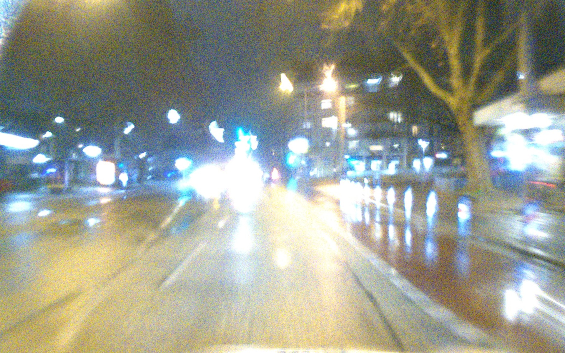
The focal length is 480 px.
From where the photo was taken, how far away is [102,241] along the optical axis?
933cm

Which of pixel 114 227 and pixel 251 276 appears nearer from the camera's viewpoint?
pixel 251 276

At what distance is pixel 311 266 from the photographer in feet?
22.9

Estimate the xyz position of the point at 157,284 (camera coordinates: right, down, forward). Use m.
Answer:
(-1.65, 1.34, 6.05)

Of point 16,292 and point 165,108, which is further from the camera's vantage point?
point 165,108

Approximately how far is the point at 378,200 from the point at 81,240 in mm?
12170

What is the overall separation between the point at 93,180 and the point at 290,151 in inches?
885

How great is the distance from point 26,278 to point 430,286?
5.24 metres

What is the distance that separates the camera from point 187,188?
66.2 metres

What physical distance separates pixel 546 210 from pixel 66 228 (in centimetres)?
1068

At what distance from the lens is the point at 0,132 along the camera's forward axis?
29.8m

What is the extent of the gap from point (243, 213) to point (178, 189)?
5316 cm

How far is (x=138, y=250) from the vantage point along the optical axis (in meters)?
8.28

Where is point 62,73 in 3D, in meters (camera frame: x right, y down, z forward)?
(-17.12, -7.29, 36.18)

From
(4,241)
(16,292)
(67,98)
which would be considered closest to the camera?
(16,292)

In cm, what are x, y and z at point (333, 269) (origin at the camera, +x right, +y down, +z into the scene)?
(67, 132, 685)

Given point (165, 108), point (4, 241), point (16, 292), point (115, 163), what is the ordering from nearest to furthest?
1. point (16, 292)
2. point (4, 241)
3. point (115, 163)
4. point (165, 108)

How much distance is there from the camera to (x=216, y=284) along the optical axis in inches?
246

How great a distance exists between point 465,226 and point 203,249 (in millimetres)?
6153

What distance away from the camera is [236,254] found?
26.2ft

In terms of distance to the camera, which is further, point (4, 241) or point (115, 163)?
point (115, 163)

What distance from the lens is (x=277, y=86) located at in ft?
87.4

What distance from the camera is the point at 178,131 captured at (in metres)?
66.0
